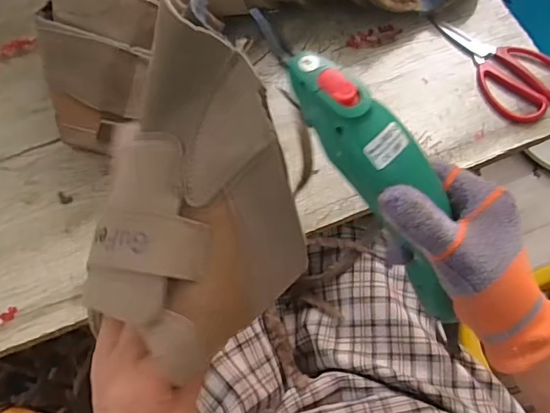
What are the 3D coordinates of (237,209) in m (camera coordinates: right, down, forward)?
(-0.020, 0.002, 0.299)

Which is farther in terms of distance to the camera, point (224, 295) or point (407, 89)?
point (407, 89)

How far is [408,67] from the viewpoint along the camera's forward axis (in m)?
0.608

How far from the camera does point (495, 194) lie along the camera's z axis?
0.925 ft

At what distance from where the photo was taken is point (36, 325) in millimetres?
532

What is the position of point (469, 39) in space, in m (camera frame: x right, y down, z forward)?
(0.255, -0.218, 0.616)

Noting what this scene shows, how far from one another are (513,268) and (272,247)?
0.146 m

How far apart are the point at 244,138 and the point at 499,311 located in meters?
0.183

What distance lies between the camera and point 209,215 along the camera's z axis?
0.299 meters

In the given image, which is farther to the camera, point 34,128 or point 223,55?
point 34,128

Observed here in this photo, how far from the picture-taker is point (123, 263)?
305 mm

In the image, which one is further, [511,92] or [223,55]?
[511,92]

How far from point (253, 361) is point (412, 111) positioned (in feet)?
1.100

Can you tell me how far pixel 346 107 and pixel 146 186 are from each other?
131mm

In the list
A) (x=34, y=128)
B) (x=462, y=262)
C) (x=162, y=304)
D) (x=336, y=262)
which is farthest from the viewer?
(x=34, y=128)

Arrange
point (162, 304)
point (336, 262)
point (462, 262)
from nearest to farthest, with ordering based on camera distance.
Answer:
1. point (462, 262)
2. point (162, 304)
3. point (336, 262)

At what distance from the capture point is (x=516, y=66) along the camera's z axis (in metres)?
0.573

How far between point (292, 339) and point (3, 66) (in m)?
0.486

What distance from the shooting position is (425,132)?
56.3cm

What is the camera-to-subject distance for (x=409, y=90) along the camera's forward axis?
59.1cm

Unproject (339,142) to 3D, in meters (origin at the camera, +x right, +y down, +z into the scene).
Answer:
(0.037, -0.035, 0.269)

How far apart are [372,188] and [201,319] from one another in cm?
12.8

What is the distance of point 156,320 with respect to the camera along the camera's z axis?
0.297 m
